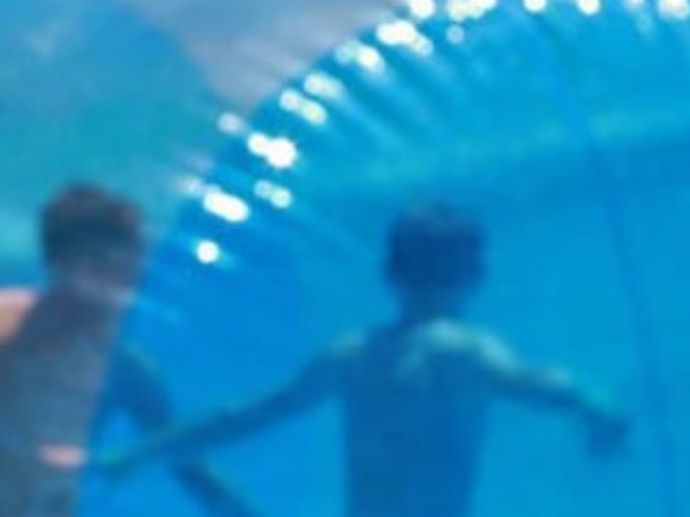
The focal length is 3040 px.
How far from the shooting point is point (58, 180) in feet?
14.4

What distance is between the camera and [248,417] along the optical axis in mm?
4146

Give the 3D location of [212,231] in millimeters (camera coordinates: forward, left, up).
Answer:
(4240, 184, 37)

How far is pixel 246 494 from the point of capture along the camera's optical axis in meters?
4.14

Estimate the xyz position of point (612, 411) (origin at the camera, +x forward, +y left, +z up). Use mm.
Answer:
(4303, -373, -214)

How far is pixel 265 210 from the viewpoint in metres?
4.24

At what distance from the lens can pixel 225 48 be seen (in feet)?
14.5

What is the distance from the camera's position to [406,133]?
4.34 m

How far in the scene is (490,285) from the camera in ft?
14.0

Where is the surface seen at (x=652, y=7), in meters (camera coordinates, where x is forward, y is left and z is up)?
(4.68, -0.46, 0.38)

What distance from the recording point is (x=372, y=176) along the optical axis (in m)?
4.28

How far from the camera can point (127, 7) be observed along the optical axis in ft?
15.0

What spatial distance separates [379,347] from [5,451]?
1.79ft
